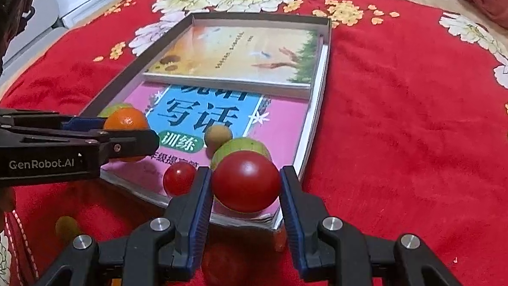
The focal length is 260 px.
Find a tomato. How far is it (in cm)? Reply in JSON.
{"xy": [246, 182], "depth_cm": 10.5}
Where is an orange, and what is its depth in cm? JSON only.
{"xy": [127, 118], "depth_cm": 20.0}
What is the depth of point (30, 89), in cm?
34.0
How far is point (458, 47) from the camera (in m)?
0.272
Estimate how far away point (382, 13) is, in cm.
36.5
